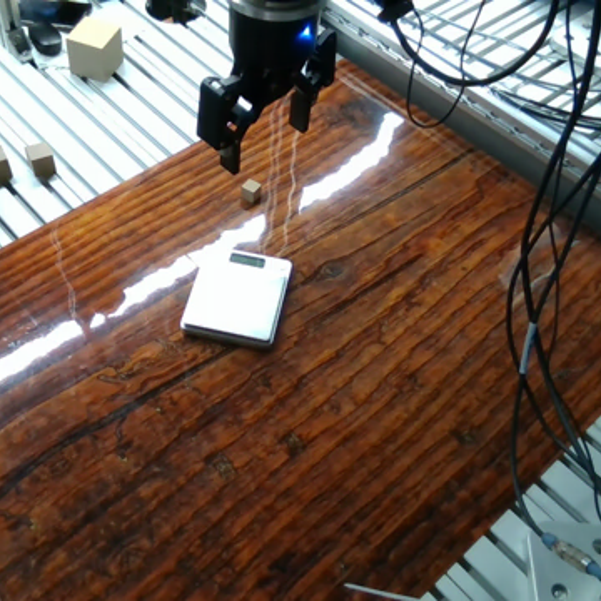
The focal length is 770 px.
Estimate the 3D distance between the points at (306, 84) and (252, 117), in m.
0.06
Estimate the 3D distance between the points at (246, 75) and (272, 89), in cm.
3.0
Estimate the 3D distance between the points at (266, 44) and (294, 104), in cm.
13.6
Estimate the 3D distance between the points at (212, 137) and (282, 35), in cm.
10.6
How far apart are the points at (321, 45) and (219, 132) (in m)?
0.13
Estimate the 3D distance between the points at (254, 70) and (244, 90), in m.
0.02
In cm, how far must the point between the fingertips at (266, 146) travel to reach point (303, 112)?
4.8
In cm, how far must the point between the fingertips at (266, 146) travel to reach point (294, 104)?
4.9
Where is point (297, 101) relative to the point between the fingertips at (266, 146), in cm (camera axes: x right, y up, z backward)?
3.0, 4.2, 0.4
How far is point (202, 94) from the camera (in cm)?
64.9
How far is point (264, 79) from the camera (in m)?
0.66
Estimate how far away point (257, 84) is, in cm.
65.8
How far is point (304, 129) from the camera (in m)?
0.75
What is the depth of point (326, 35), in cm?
68.5
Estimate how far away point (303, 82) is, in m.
0.69
